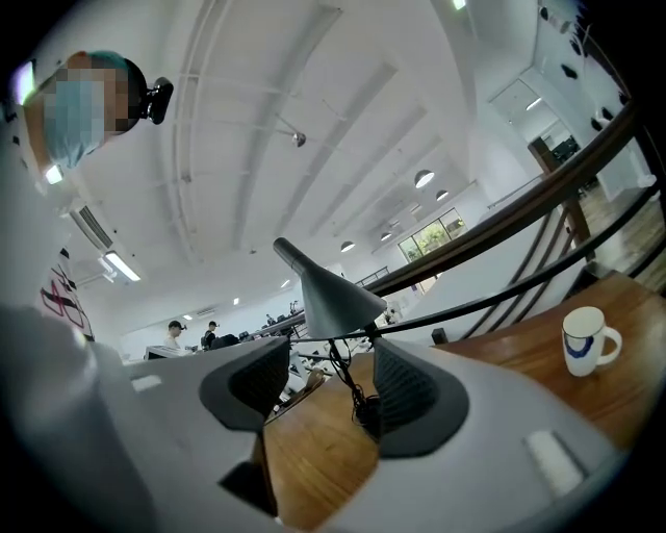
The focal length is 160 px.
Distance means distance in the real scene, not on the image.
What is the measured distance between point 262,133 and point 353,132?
2.058m

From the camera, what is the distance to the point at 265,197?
3822 mm

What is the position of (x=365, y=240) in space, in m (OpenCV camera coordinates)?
(1.956, -1.146, 7.789)

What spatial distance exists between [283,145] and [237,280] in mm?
4639

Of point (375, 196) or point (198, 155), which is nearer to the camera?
point (198, 155)

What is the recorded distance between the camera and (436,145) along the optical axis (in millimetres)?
3843

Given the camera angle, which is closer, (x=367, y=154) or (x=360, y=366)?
(x=360, y=366)

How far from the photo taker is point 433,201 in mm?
6038

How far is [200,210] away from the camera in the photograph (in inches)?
116.34

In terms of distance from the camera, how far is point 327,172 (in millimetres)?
3943

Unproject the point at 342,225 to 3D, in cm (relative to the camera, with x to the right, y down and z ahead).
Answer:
(68.8, -168.0, 676.6)

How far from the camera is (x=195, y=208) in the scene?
2751 millimetres

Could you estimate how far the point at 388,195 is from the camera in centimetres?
576.2

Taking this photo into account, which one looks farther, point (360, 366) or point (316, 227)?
point (316, 227)

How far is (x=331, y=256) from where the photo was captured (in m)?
7.070

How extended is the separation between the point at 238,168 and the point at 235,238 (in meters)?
2.527

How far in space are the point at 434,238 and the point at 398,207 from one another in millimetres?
2344
